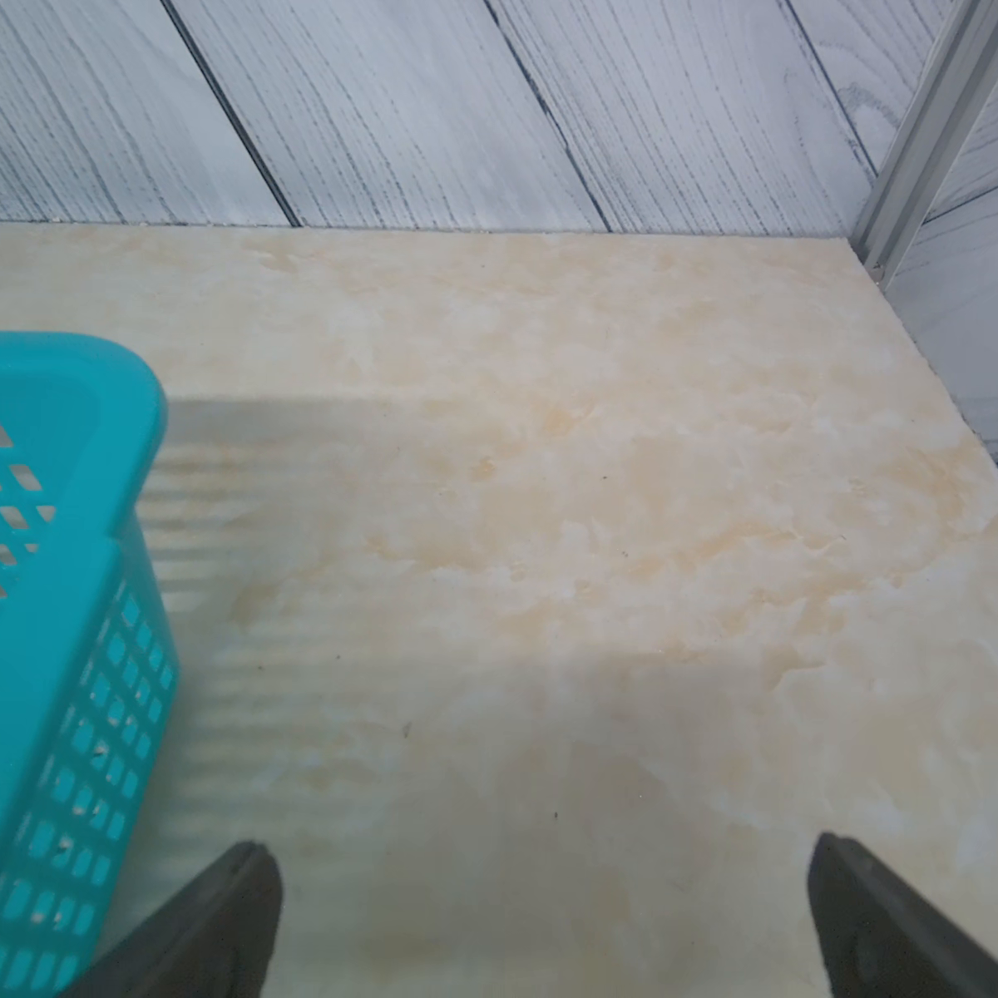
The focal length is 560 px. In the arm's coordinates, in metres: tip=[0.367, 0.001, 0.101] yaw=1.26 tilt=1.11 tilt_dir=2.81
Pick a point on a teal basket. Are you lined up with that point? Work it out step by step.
Teal basket: pixel (1, 822)
Spot straight below the gripper: (534, 906)
Gap right in the image ≈ -0.082 m
Gap up in the image ≈ -0.001 m
Image right, in the arm's axes = (cos(yaw), sin(yaw)) = (cos(1.26), sin(1.26)) = (0.306, 0.952)
Image up, in the arm's axes = (-sin(yaw), cos(yaw)) = (-0.952, 0.306)
Move = gap right × image right + gap up × image up = -0.082 × (0.306, 0.952) + (-0.001) × (-0.952, 0.306) = (-0.024, -0.078) m
Target = tip + move = (0.367, 0.001) + (-0.024, -0.078) = (0.343, -0.077) m
Distance to move = √((-0.024)² + (-0.078)²) = 0.082 m
Lined up (within 0.02 m)? 0.082 ≥ 0.02, so no
